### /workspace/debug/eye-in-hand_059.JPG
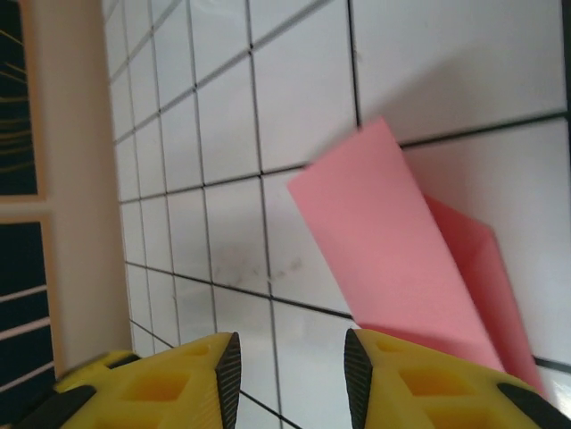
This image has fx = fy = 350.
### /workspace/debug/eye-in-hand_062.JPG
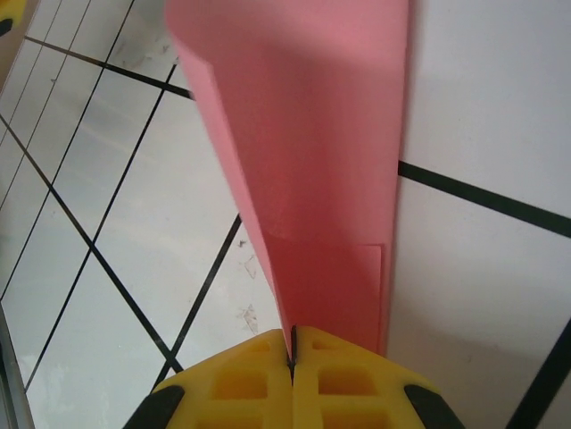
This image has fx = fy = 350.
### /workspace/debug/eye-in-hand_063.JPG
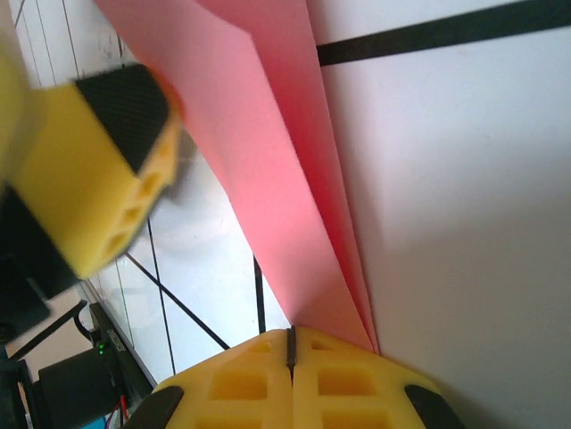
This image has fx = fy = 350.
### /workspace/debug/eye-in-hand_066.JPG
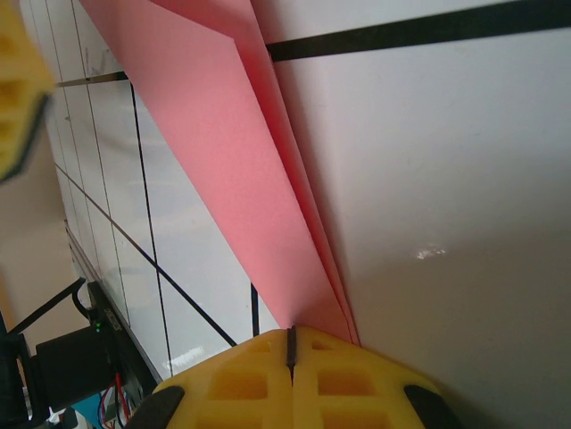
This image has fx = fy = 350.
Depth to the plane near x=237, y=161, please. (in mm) Roughly 91 mm.
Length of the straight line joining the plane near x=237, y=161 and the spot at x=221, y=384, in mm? Looks like 52 mm.
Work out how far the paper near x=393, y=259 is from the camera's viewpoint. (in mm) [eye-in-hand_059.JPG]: About 165 mm from the camera.
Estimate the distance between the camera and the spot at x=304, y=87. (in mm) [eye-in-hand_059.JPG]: 239 mm or so.
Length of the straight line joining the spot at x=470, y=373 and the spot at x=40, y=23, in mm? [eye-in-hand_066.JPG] I get 439 mm.
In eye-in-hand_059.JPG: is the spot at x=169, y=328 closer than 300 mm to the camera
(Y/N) N
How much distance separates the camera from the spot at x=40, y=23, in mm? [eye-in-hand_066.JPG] About 335 mm from the camera.
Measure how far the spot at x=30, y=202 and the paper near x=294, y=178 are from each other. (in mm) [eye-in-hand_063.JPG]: Estimated: 77 mm.
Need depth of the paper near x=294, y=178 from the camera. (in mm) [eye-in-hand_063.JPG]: Maybe 77 mm.
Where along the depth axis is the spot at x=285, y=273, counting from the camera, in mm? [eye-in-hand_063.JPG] It's about 90 mm away.
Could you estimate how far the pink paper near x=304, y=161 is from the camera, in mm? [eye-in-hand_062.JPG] About 112 mm from the camera.
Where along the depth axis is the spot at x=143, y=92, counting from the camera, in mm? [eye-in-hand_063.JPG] It's 87 mm away.
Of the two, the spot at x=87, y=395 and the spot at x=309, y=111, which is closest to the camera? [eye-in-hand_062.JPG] The spot at x=309, y=111 is nearer the lens.
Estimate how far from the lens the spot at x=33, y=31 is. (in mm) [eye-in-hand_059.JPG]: Estimated at 560 mm.
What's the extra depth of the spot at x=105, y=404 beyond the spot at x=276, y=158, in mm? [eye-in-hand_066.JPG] That's about 264 mm.
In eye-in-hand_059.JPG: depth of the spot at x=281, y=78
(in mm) Close to 256 mm.
